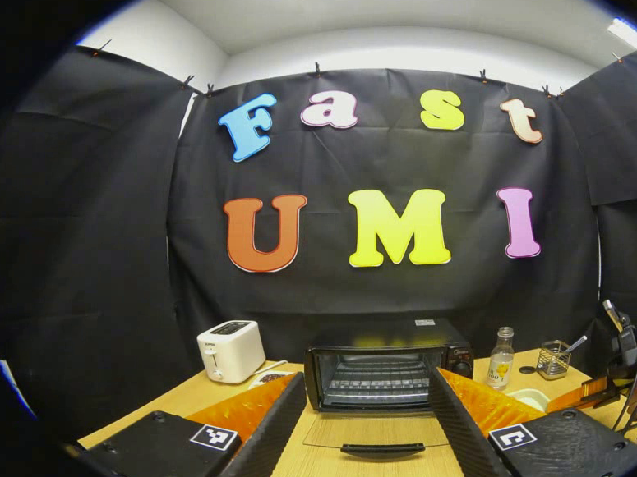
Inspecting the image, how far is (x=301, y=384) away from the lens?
0.416ft

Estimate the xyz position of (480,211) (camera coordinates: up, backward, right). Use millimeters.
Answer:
(117, -758, 535)

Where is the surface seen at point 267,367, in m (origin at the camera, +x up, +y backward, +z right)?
(-0.433, -0.701, -0.173)

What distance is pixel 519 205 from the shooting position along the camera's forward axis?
2.325ft

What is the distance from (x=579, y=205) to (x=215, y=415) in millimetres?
1154

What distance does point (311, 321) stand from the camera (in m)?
0.82

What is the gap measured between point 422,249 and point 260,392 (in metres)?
0.77

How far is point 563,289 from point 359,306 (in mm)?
743

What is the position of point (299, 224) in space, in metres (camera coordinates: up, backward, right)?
(0.053, -0.871, -0.064)

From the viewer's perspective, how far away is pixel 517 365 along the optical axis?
1.629ft

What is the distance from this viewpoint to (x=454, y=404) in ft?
0.26

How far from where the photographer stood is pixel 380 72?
2.907 feet

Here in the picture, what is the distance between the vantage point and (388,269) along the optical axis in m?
0.79

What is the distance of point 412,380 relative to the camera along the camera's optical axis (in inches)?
19.49

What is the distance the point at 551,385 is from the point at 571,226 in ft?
2.16

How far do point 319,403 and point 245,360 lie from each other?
27.5 centimetres

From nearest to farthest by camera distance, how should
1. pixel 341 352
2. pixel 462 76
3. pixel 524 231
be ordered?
pixel 341 352 → pixel 524 231 → pixel 462 76

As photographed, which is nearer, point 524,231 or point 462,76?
point 524,231

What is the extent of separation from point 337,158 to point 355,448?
91.2cm

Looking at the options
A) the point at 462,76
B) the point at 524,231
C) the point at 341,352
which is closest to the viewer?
the point at 341,352

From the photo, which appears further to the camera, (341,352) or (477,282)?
(477,282)

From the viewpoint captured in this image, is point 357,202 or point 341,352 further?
point 357,202

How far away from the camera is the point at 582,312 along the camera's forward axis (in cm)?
53.4
